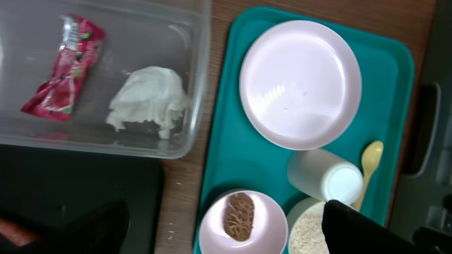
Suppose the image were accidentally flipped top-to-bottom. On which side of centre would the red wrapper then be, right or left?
Left.
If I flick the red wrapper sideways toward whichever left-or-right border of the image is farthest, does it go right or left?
Right.
